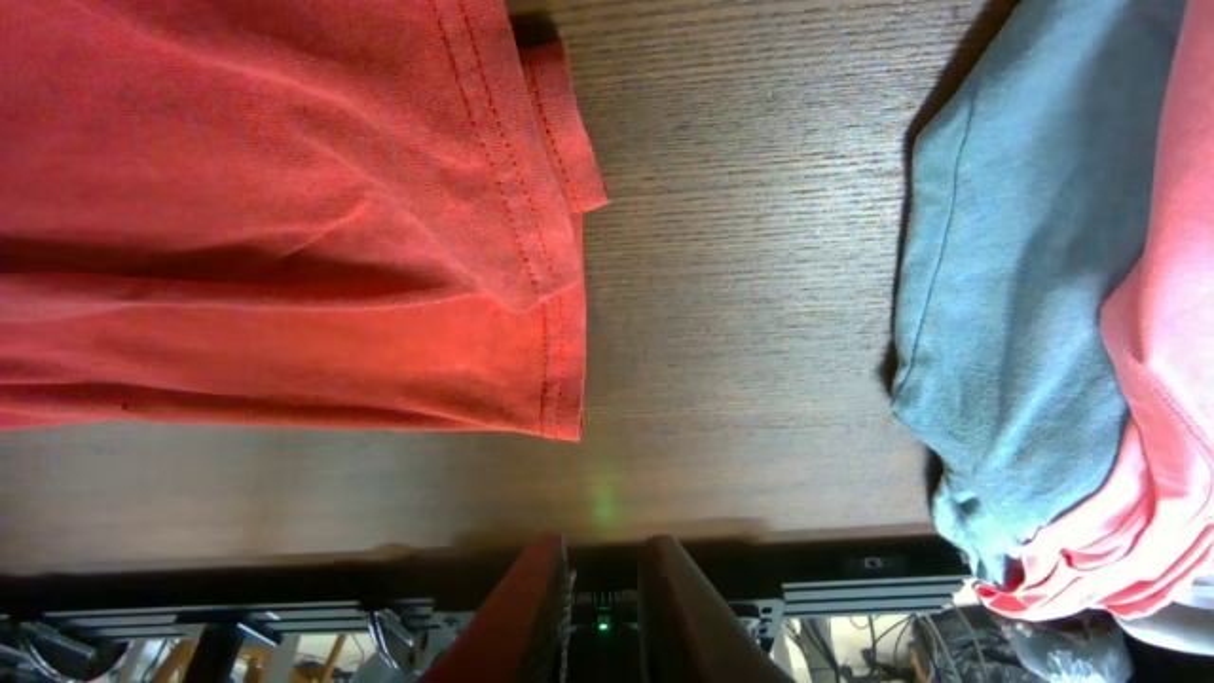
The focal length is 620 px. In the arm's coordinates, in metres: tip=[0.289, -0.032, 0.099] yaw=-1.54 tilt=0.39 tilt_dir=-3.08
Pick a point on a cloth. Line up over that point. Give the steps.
Cloth: pixel (300, 186)
Going straight down, the gripper lands at: (598, 202)
Gap right in the picture ≈ -0.080 m
Gap up in the picture ≈ 0.001 m
Picture right, in the arm's axes = (cos(yaw), sin(yaw)) = (cos(-1.54), sin(-1.54)) = (0.031, -1.000)
Picture up, in the arm's axes = (-sin(yaw), cos(yaw)) = (1.000, 0.031)
Move = gap right × picture right + gap up × picture up = -0.080 × (0.031, -1.000) + 0.001 × (1.000, 0.031) = (-0.001, 0.080) m
Target = tip + move = (0.289, -0.032) + (-0.001, 0.080) = (0.288, 0.048) m
Distance to move = √((-0.001)² + 0.080²) = 0.080 m
Lined up before the move (within 0.02 m)? 0.080 ≥ 0.02, so no
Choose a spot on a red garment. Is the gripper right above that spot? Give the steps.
Red garment: pixel (1120, 556)
Going straight down, the gripper lands at: (598, 202)
Gap right in the picture ≈ 0.218 m
Gap up in the picture ≈ -0.157 m
Picture right, in the arm's axes = (cos(yaw), sin(yaw)) = (cos(-1.54), sin(-1.54)) = (0.031, -1.000)
Picture up, in the arm's axes = (-sin(yaw), cos(yaw)) = (1.000, 0.031)
Move = gap right × picture right + gap up × picture up = 0.218 × (0.031, -1.000) + (-0.157) × (1.000, 0.031) = (-0.150, -0.223) m
Target = tip + move = (0.289, -0.032) + (-0.150, -0.223) = (0.139, -0.255) m
Distance to move = √((-0.150)² + (-0.223)²) = 0.269 m
Lined up (within 0.02 m)? 0.269 ≥ 0.02, so no
